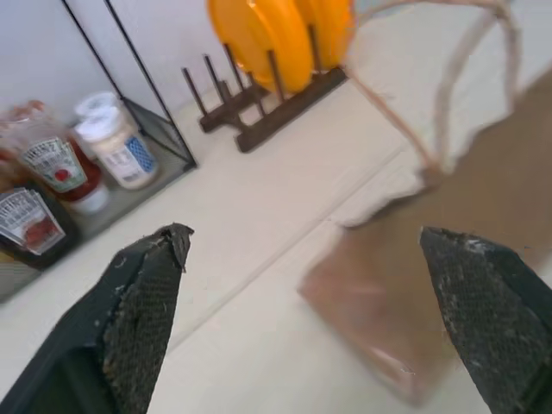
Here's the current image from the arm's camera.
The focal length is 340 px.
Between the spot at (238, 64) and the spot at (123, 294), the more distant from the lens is the spot at (238, 64).
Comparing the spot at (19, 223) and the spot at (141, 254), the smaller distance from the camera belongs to the spot at (141, 254).
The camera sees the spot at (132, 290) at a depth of 0.07 m.
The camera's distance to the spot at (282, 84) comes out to 0.48 m.
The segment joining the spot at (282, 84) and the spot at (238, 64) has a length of 0.09 m.
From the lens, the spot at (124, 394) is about 0.06 m away.
